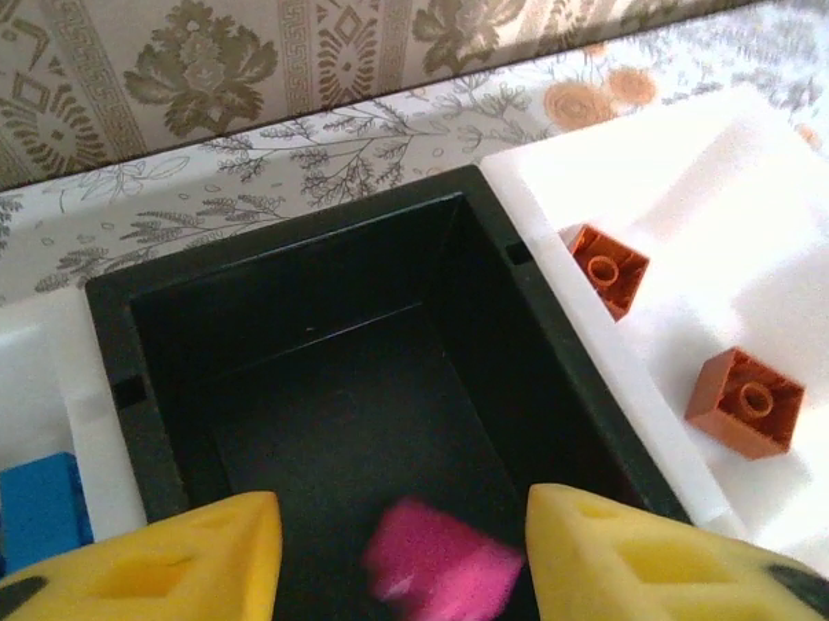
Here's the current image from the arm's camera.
The gripper stays where it is. In which sideways direction in the picture should the blue brick seen at column 41, row 493 be moved to line up with it? right
To bring the patterned cloth seen at column 36, row 239 over to the blue brick seen at column 41, row 493, does the robot need to move it down or up in the image? down
which way from the gripper is the white tray seen at column 705, row 182 in the image, left or right? right
Moving the blue brick seen at column 41, row 493 toward the white tray seen at column 705, row 182: up or down, as seen in the picture? up
The white tray seen at column 705, row 182 stays where it is. Does the patterned cloth seen at column 36, row 239 need to be moved left or right to reach it? right
